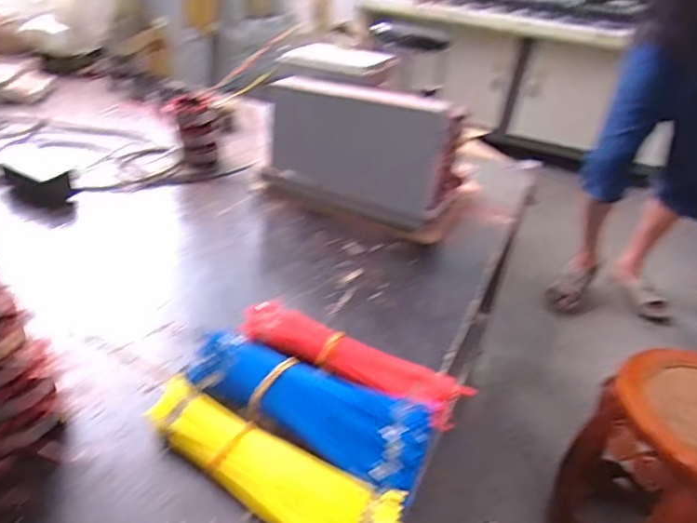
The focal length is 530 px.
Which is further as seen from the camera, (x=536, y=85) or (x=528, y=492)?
(x=536, y=85)

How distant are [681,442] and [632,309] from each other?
1.12 m

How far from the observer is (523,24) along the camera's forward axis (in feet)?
7.36

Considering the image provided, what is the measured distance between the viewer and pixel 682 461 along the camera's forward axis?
2.507ft

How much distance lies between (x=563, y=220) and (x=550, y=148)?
61.1 cm

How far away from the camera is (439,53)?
2.06 m

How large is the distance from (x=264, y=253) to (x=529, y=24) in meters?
1.97

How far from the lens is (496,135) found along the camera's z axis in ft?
8.70

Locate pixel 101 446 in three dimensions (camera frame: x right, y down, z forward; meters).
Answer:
(-0.220, 0.165, 0.460)

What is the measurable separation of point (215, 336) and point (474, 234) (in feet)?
1.67

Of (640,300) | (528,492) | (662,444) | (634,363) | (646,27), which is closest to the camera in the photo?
(662,444)

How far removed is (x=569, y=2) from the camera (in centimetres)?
250.0

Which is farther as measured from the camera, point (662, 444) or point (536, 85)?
point (536, 85)

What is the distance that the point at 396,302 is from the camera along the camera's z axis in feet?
2.27

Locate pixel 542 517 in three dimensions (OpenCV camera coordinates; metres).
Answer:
(0.351, 0.467, 0.984)

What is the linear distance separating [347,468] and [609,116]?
131.6 cm

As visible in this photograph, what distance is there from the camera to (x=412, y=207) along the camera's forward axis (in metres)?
0.82

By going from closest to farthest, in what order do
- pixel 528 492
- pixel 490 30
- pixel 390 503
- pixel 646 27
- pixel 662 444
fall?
1. pixel 390 503
2. pixel 662 444
3. pixel 528 492
4. pixel 646 27
5. pixel 490 30

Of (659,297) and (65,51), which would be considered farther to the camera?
(659,297)

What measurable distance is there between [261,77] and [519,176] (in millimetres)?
533

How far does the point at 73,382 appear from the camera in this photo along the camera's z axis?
509 millimetres

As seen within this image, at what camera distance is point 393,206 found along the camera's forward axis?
2.734 ft

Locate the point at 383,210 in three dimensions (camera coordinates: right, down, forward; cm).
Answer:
(5.5, -8.0, 84.5)
